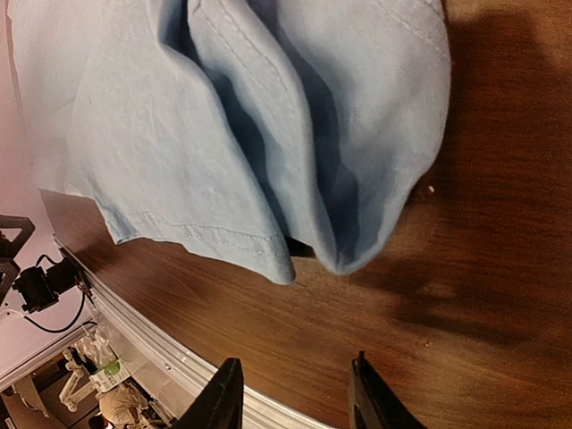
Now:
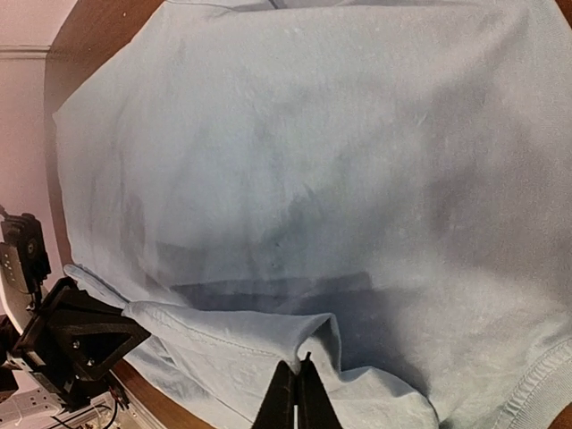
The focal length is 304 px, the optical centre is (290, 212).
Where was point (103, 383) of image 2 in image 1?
[69, 274]
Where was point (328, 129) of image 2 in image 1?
out of view
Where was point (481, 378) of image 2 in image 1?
out of view
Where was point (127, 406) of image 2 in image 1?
[90, 292]
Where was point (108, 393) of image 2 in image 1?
[86, 298]
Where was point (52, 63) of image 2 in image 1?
out of view
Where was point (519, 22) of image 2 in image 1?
out of view
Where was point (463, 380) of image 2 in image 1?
out of view
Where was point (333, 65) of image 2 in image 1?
out of view
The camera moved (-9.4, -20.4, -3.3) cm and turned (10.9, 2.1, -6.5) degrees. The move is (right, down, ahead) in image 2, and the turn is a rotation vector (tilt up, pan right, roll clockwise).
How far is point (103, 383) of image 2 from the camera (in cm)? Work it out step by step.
In image 1: (69, 274)
Lens distortion: too large to triangulate
Depth ≈ 50.4 cm
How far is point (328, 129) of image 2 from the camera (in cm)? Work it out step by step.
In image 1: out of view, so can't triangulate
Depth ≈ 12.9 cm
